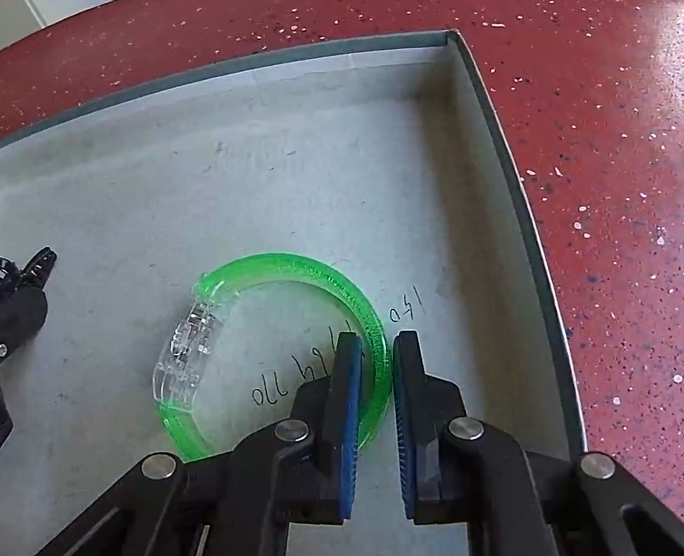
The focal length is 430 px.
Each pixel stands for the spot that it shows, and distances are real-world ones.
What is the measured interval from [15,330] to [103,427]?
57 millimetres

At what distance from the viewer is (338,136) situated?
17.1 cm

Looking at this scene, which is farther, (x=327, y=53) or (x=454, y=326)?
(x=327, y=53)

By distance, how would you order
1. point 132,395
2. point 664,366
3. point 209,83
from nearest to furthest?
point 664,366 < point 132,395 < point 209,83

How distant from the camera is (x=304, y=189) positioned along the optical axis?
0.162 metres

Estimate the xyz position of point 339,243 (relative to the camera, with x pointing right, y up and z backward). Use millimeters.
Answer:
(-1, 12, -150)

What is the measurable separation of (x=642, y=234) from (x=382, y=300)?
0.344 ft

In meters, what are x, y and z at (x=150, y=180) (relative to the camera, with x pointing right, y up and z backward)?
(-0.087, 0.042, -0.178)

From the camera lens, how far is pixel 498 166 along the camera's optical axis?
4.79 inches

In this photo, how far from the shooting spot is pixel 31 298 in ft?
0.500

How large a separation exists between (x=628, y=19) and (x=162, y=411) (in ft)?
1.025

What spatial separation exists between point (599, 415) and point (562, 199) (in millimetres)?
82

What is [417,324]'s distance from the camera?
5.33 inches

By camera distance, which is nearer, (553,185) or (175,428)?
(175,428)

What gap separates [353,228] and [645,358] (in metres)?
0.114

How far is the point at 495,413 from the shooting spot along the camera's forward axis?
0.391 ft

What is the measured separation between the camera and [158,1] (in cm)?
26.2

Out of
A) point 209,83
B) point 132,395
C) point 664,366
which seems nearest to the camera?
point 664,366

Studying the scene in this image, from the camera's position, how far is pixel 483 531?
0.176 feet

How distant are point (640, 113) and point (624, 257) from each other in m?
0.083

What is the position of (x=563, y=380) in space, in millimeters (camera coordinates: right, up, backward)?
(53, -26, -93)

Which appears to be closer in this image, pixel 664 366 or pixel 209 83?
pixel 664 366

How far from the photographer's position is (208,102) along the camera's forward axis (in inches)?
6.69
